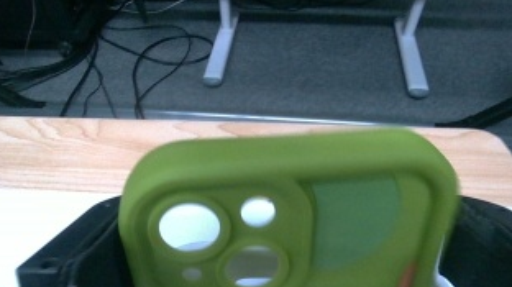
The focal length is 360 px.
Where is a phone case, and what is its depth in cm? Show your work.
Position in the image: (284, 230)
Edge pixels: (128, 259), (435, 259)
Apparent span = 435 - 128 = 307 px
Actual span ≈ 6.9 cm
Distance from the camera = focal length · actual span / apparent span = 360 · 6.9 / 307 = 8.1 cm
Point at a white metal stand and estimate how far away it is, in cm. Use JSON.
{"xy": [406, 23], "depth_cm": 143.7}
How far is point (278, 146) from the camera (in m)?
0.072
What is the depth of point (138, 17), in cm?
164.9
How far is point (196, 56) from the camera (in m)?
1.474
